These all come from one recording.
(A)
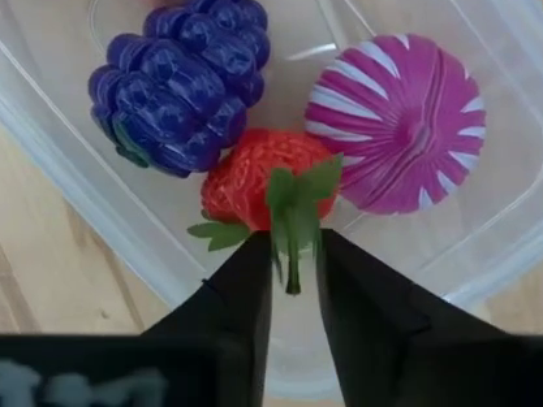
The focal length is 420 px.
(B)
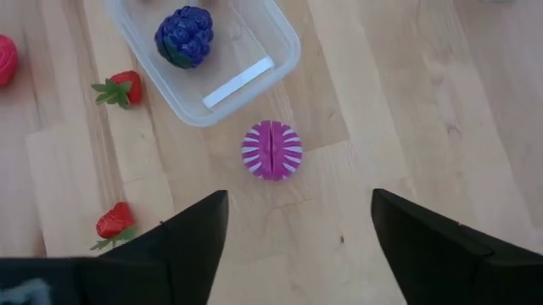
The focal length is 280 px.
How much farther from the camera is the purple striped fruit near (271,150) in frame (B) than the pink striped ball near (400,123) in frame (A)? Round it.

12 centimeters

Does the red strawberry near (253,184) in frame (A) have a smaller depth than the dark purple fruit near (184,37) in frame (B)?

yes

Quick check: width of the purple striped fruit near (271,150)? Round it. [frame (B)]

5 centimeters

